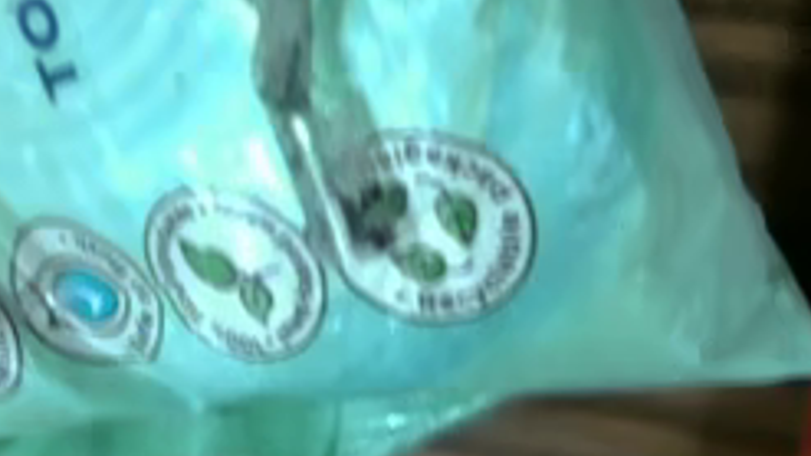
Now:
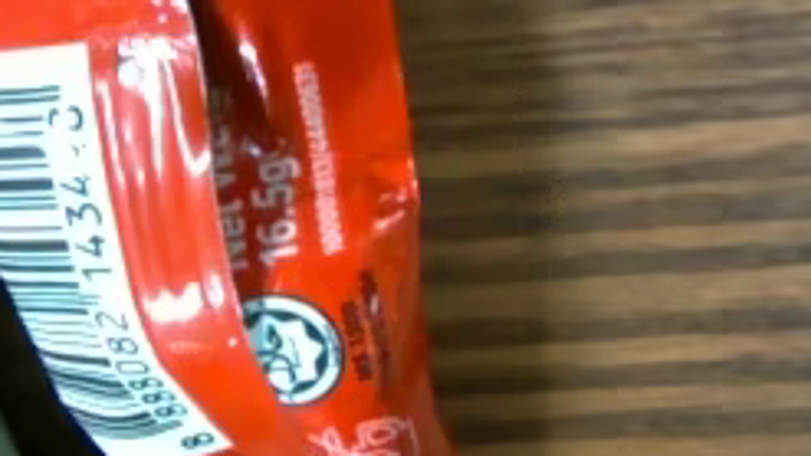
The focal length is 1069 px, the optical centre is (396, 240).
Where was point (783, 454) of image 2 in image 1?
out of view
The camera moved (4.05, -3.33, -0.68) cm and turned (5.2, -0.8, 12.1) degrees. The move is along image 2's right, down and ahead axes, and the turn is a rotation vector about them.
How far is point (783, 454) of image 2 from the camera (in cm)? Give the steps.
In image 1: out of view, so can't triangulate
Depth by eye ≈ 8.1 cm
